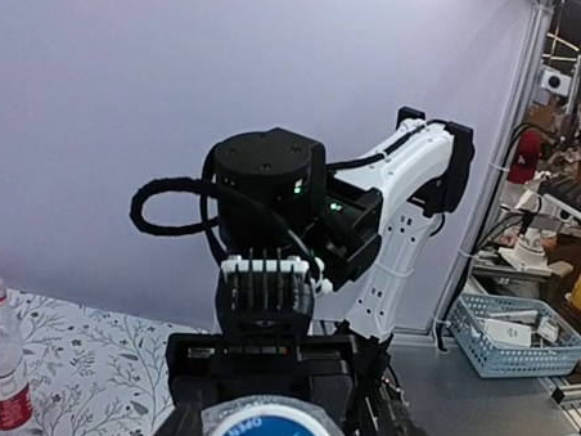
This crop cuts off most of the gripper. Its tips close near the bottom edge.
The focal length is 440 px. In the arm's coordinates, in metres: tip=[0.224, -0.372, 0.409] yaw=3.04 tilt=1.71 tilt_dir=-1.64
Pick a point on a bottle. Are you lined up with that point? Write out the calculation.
Bottle: pixel (3, 387)
Spot straight below the gripper: (290, 420)
Offset right in the picture ≈ -0.255 m
Offset up in the picture ≈ 0.222 m
Picture right, in the arm's axes = (cos(yaw), sin(yaw)) = (cos(3.04), sin(3.04)) = (-0.995, 0.101)
Picture up, in the arm's axes = (-sin(yaw), cos(yaw)) = (-0.101, -0.995)
Move = offset right × picture right + offset up × picture up = -0.255 × (-0.995, 0.101) + 0.222 × (-0.101, -0.995) = (0.231, -0.247) m
Target = tip + move = (0.224, -0.372) + (0.231, -0.247) = (0.455, -0.619) m
Length of the move = √(0.231² + (-0.247)²) = 0.338 m
Lined up (within 0.02 m)? 0.338 ≥ 0.02, so no
